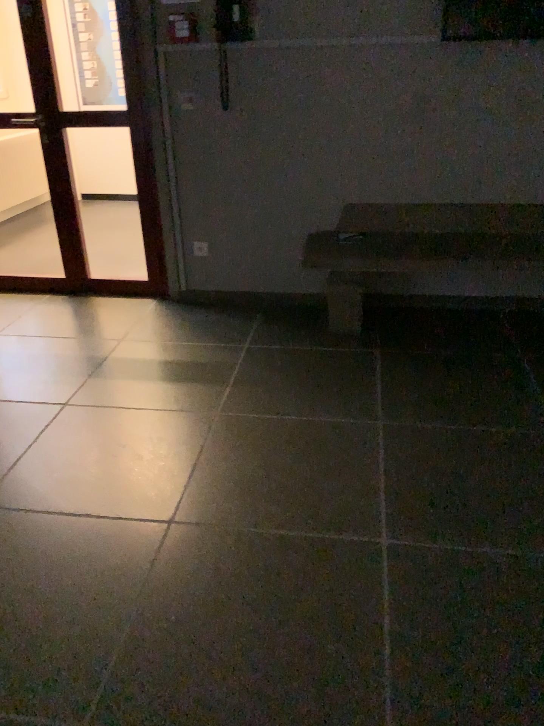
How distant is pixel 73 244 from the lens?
3801mm

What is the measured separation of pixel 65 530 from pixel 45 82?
8.57 feet

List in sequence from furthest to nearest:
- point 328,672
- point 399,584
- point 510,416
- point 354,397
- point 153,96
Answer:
point 153,96
point 354,397
point 510,416
point 399,584
point 328,672

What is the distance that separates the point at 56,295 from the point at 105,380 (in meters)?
1.35

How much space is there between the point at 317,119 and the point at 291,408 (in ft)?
5.32

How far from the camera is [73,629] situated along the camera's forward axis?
5.27ft

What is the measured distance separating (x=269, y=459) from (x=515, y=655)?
105 cm

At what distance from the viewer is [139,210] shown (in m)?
3.64

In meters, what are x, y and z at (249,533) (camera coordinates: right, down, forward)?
(-0.07, 0.57, 1.93)

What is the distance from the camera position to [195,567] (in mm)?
1801

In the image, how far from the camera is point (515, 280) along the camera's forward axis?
3189mm

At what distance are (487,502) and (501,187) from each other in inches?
75.1

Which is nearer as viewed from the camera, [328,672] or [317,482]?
[328,672]

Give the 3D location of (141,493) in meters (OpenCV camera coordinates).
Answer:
(-0.45, 0.49, 2.11)

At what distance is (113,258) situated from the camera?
3.88m

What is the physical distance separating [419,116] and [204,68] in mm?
1163

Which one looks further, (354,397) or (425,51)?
(425,51)

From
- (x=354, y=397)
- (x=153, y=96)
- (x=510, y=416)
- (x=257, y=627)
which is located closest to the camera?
(x=257, y=627)

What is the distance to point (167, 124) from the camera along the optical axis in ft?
11.0

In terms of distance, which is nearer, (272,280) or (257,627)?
(257,627)

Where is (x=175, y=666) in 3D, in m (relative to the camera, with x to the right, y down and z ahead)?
(-0.24, 0.78, 1.51)

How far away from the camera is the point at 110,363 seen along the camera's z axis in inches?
119

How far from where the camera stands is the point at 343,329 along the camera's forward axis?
3240 millimetres
